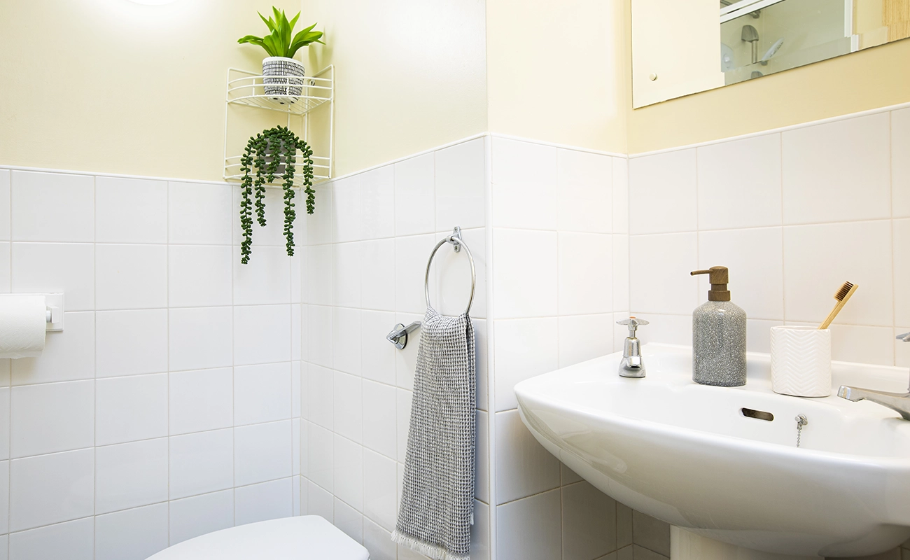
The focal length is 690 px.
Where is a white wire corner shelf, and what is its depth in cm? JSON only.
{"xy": [288, 105], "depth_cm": 161.1}
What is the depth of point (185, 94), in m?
1.495
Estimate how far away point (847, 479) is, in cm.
69.8
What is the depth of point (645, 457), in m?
0.826
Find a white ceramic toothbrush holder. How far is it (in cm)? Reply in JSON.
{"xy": [801, 360], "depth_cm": 98.1}
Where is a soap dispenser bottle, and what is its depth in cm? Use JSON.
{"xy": [718, 335], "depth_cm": 106.4}
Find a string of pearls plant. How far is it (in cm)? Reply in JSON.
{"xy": [266, 170], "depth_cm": 148.9}
